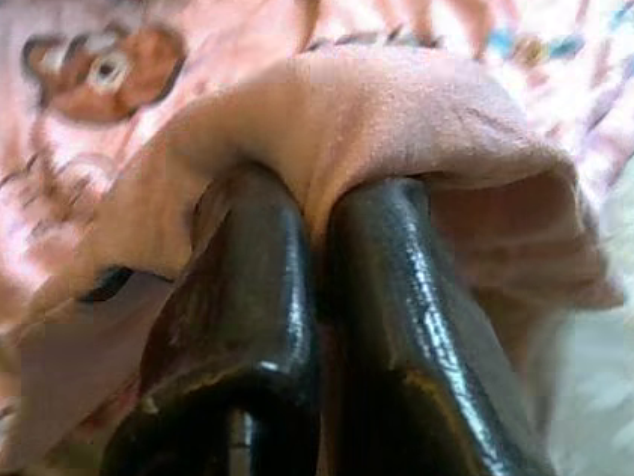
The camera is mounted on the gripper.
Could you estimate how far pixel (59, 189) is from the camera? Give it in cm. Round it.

about 50 cm

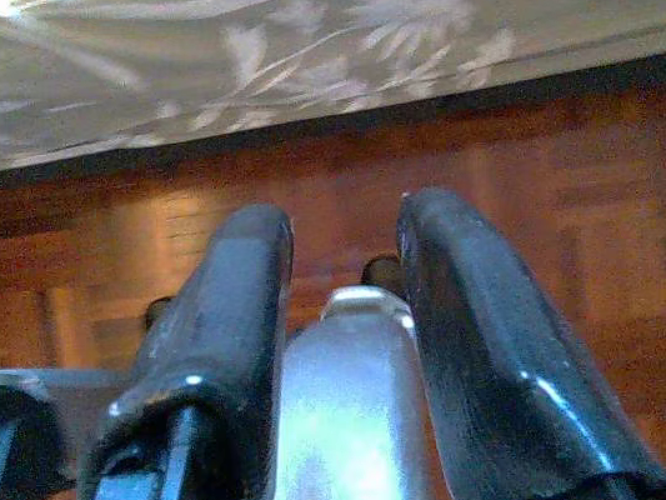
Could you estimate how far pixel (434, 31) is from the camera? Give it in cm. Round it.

about 39 cm

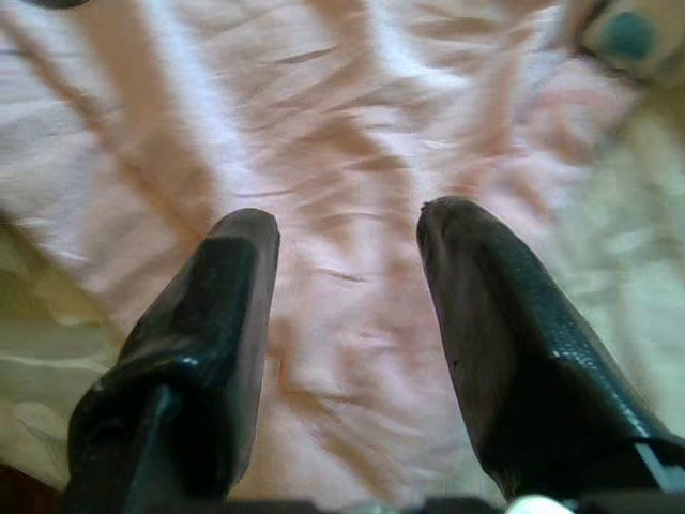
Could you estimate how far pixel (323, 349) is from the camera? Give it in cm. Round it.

about 17 cm

